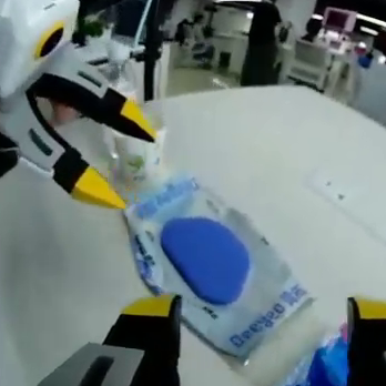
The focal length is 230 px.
which is deeper the cup near (133, 159) or the spot at pixel (261, 365)
The cup near (133, 159).

How far off is the crumpled blue packet near (322, 385) from whoever took this picture?
About 0.118 metres.

Straight-line distance, the crumpled blue packet near (322, 385) to the spot at pixel (101, 228)?
About 0.279 metres.

Tell me the distance between the spot at pixel (105, 173) and the cup near (133, 159).
About 0.089 metres.

How far does the spot at pixel (101, 228) lie from the point of view of this shot?
About 0.273 metres.

Say the depth of the spot at pixel (105, 173).
About 0.354 metres.

how far away is the spot at pixel (176, 281) from the camera in this shot
About 0.218 metres.

